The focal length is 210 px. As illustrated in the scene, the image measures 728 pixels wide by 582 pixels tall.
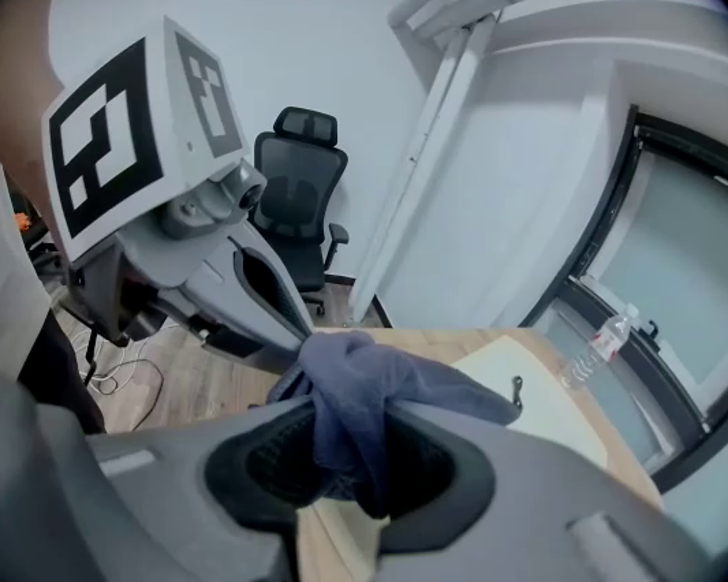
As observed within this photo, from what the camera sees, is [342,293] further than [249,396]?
Yes

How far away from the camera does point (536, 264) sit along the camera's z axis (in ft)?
2.04

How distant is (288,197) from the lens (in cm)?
107.5

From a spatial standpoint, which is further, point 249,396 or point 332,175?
point 332,175

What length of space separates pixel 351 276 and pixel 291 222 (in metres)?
0.79

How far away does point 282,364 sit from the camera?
114 millimetres

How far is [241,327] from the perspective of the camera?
87mm

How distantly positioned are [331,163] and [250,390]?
3.975 feet

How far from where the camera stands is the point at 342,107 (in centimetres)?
104.7

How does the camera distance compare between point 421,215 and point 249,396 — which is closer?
point 249,396

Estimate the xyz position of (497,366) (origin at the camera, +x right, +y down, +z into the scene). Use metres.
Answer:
(0.157, 0.088, 0.211)

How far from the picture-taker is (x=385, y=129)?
118.5 centimetres

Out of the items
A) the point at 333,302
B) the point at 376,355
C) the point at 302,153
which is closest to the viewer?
the point at 376,355

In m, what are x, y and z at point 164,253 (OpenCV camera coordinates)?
(-0.077, -0.015, 0.060)

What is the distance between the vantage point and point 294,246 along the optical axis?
3.708ft

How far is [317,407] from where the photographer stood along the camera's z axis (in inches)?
3.63

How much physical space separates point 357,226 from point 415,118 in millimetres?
891

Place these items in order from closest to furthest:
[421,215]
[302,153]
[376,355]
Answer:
[376,355]
[302,153]
[421,215]

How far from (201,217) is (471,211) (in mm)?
1101

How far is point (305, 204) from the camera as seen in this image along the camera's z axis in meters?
1.12

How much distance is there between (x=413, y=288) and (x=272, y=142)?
1196 millimetres

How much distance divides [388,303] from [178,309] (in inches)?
59.39

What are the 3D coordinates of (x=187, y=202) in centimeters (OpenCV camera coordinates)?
(-7.3, -3.7, 6.6)
